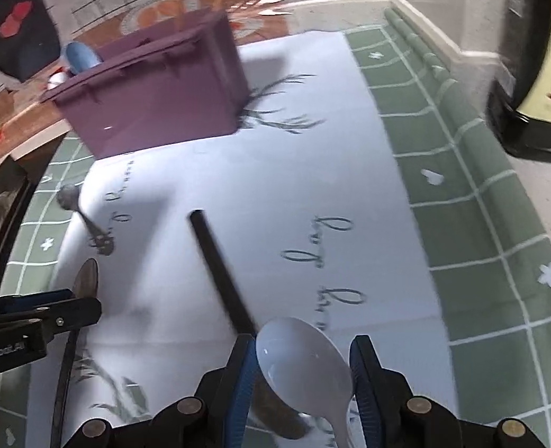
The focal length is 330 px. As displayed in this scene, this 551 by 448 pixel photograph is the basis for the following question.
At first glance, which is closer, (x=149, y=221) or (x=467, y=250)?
(x=467, y=250)

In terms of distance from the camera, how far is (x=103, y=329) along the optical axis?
197 millimetres

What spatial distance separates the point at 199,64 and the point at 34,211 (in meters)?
0.24

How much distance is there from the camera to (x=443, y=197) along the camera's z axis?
0.20 meters

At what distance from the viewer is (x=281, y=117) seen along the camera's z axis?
283mm

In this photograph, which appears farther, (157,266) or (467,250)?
(157,266)

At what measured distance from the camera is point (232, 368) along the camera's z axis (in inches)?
3.69

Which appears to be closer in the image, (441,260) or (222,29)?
(441,260)

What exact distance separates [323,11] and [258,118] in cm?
20.7

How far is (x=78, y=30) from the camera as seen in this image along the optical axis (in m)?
0.35

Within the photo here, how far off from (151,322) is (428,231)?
0.605ft

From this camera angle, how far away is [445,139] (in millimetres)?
221

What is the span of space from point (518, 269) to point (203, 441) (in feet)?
0.59

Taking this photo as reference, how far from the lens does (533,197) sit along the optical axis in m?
0.18

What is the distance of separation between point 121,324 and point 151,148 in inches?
7.08

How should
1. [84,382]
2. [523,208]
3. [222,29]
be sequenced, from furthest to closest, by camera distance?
[222,29] > [84,382] > [523,208]

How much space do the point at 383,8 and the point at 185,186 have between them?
1.108ft

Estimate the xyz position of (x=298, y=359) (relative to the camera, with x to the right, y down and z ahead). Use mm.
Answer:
(9, 55, 125)

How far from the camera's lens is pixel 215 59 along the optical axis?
0.757 ft

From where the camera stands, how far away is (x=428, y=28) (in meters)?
0.26

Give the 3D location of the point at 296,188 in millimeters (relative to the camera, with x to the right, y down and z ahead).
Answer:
(14, -25, 230)

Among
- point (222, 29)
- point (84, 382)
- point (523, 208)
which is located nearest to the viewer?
point (523, 208)

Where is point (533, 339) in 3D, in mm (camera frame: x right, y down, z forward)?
(136, 58, 124)
